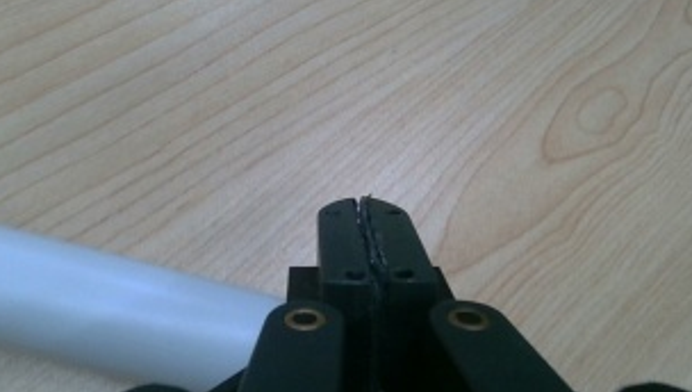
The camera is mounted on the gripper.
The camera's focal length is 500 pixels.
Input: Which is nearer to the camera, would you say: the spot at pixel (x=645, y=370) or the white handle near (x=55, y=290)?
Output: white handle near (x=55, y=290)
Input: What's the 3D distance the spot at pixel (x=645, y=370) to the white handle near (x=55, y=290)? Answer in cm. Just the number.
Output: 14.7
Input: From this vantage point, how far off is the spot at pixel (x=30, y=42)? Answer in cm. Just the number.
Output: 14.4
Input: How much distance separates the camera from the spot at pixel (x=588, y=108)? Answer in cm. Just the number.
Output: 17.2
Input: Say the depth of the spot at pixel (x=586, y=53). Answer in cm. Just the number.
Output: 18.4
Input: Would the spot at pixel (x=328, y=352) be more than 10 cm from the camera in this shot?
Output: no
